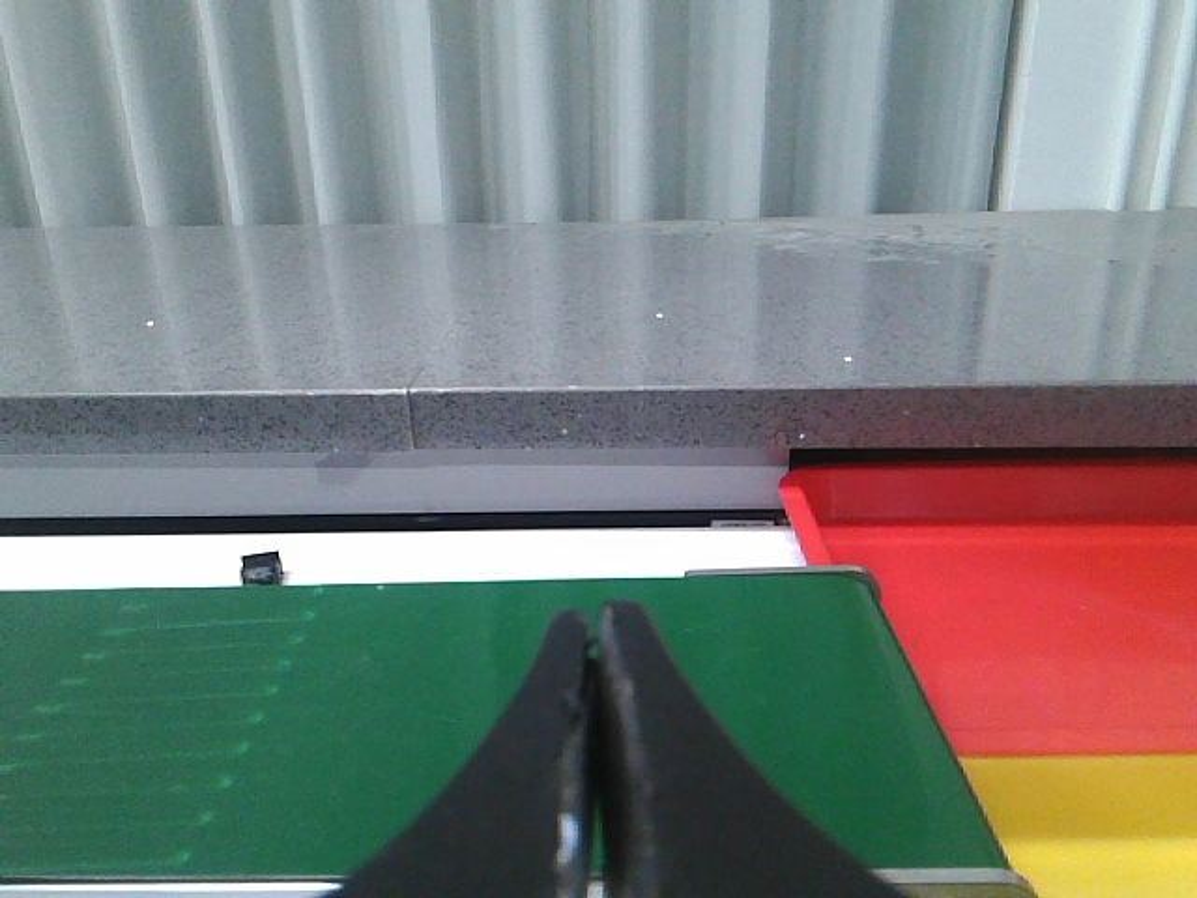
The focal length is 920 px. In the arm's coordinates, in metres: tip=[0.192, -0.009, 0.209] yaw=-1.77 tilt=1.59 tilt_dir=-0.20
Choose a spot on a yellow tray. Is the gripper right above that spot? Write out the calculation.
Yellow tray: pixel (1104, 824)
Going straight down, the gripper lands: below the image
Gap right in the image ≈ 0.161 m
Gap up in the image ≈ 0.165 m
Image right, in the arm's axes = (cos(yaw), sin(yaw)) = (cos(-1.77), sin(-1.77)) = (-0.198, -0.980)
Image up, in the arm's axes = (-sin(yaw), cos(yaw)) = (0.980, -0.198)
Move = gap right × image right + gap up × image up = 0.161 × (-0.198, -0.980) + 0.165 × (0.980, -0.198) = (0.130, -0.190) m
Target = tip + move = (0.192, -0.009) + (0.130, -0.190) = (0.322, -0.199) m
Distance to move = √(0.130² + (-0.190)²) = 0.230 m
Lined up (within 0.02 m)? 0.230 ≥ 0.02, so no
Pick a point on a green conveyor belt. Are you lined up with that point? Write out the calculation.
Green conveyor belt: pixel (259, 730)
Going straight down, the gripper lands: below the image
Gap right in the image ≈ -0.122 m
Gap up in the image ≈ 0.150 m
Image right, in the arm's axes = (cos(yaw), sin(yaw)) = (cos(-1.77), sin(-1.77)) = (-0.198, -0.980)
Image up, in the arm's axes = (-sin(yaw), cos(yaw)) = (0.980, -0.198)
Move = gap right × image right + gap up × image up = -0.122 × (-0.198, -0.980) + 0.150 × (0.980, -0.198) = (0.171, 0.090) m
Target = tip + move = (0.192, -0.009) + (0.171, 0.090) = (0.363, 0.081) m
Distance to move = √(0.171² + 0.090²) = 0.193 m
Lined up (within 0.02 m)? 0.193 ≥ 0.02, so no
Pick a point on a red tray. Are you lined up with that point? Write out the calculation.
Red tray: pixel (1037, 579)
Going straight down, the gripper lands: below the image
Gap right in the image ≈ 0.214 m
Gap up in the image ≈ 0.340 m
Image right, in the arm's axes = (cos(yaw), sin(yaw)) = (cos(-1.77), sin(-1.77)) = (-0.198, -0.980)
Image up, in the arm's axes = (-sin(yaw), cos(yaw)) = (0.980, -0.198)
Move = gap right × image right + gap up × image up = 0.214 × (-0.198, -0.980) + 0.340 × (0.980, -0.198) = (0.291, -0.277) m
Target = tip + move = (0.192, -0.009) + (0.291, -0.277) = (0.483, -0.286) m
Distance to move = √(0.291² + (-0.277)²) = 0.402 m
Lined up (within 0.02 m)? 0.402 ≥ 0.02, so no
